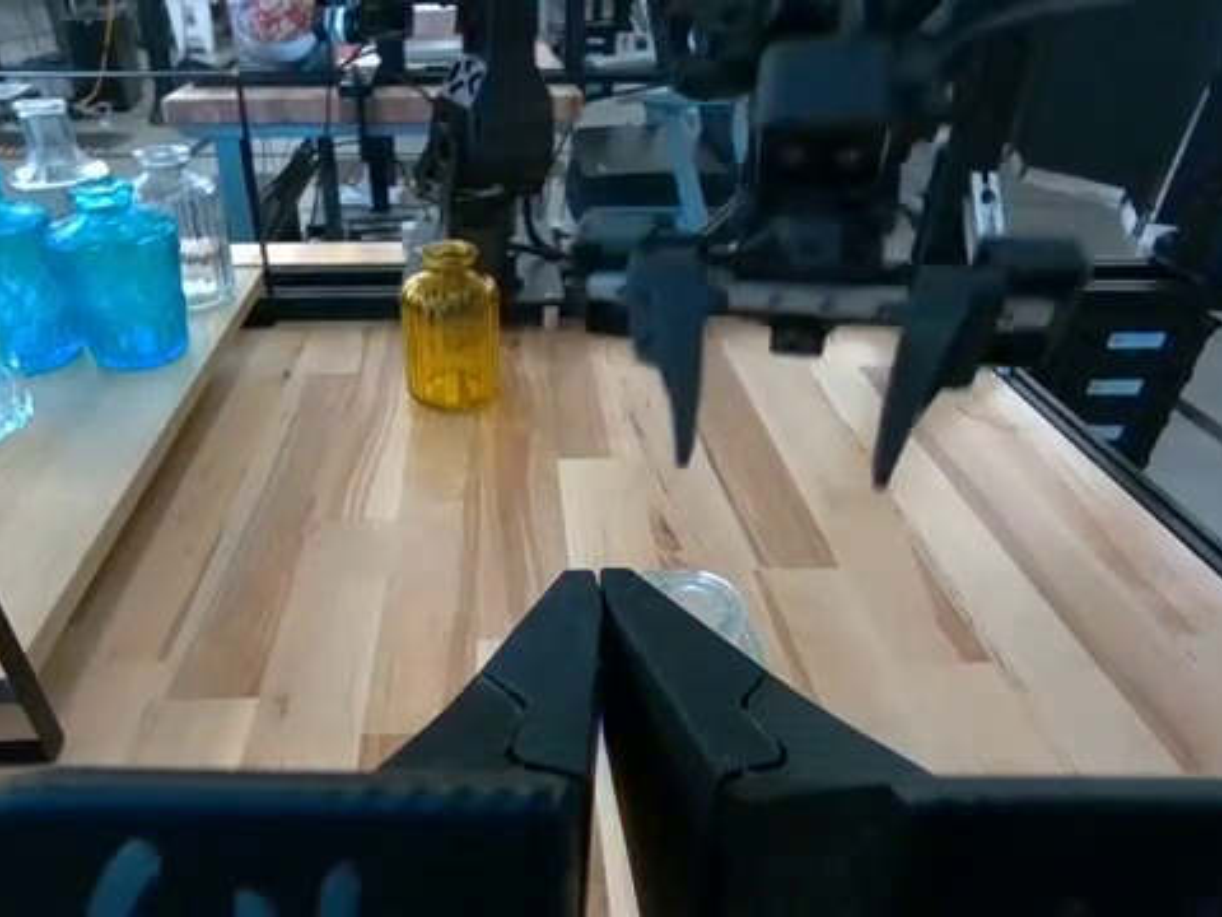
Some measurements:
What width must the gripper clear to close on the blue vase near (x=113, y=243)? Reply in plain English.
I'd say 6.3 cm.

What's the depth of the blue vase near (x=113, y=243) in this frame? Reply in plain English.
Estimated at 44.0 cm.

Please estimate the real-world length of the blue vase near (x=113, y=243), taking its longest visible dimension. Reply in plain English.
It measures roughly 10.6 cm.

